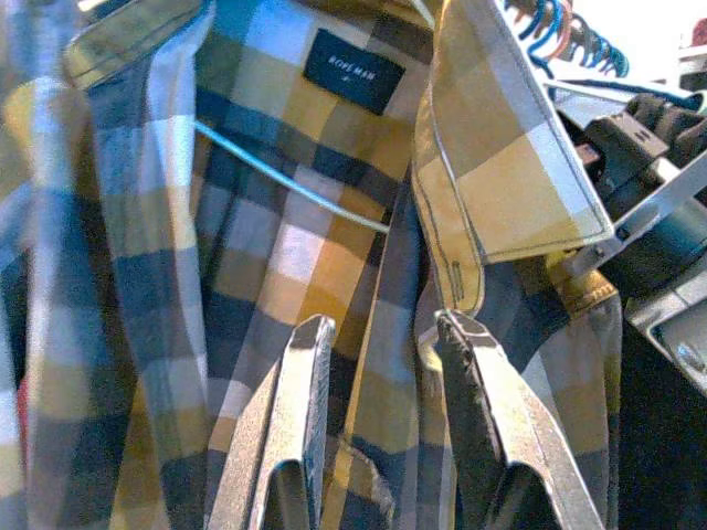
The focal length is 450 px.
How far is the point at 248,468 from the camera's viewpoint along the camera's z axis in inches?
2.72

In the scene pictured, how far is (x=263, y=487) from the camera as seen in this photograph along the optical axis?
6.6 cm

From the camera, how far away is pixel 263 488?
67mm

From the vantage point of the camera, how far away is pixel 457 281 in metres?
0.19

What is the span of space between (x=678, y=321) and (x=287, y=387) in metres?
0.19

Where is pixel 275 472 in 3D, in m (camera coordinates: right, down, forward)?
(-0.013, 0.031, 0.069)

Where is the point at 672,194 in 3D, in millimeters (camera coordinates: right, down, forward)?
(120, -28, 175)

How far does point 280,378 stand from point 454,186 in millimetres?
126

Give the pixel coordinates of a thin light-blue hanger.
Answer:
[288, 178]

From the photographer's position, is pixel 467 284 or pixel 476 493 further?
pixel 467 284

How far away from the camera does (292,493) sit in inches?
2.75

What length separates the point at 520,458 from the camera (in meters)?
0.07

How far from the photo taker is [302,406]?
0.257ft

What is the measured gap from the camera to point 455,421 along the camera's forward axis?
0.308 ft
